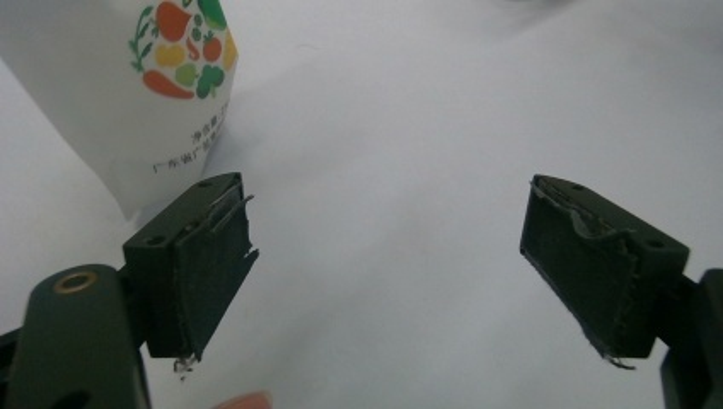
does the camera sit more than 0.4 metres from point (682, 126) No.
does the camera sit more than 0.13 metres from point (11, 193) Yes.
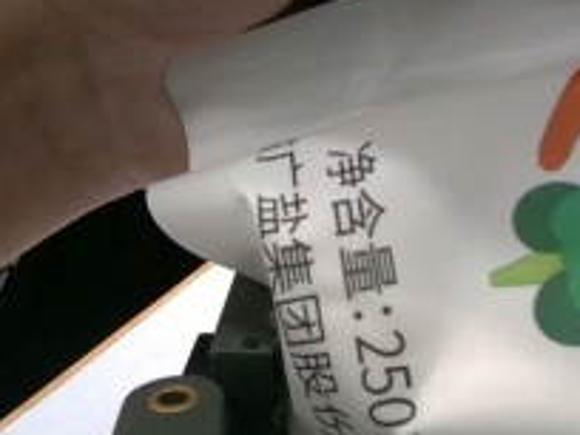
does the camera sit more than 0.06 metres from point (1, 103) Yes.
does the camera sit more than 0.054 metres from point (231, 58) Yes.
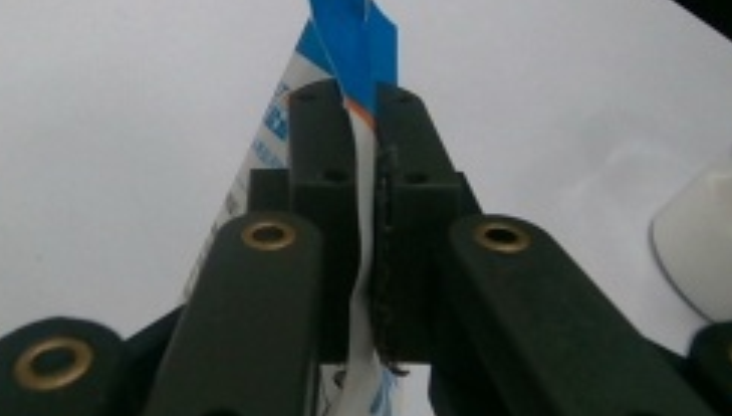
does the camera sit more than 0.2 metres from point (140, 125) Yes.
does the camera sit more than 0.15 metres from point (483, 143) Yes.
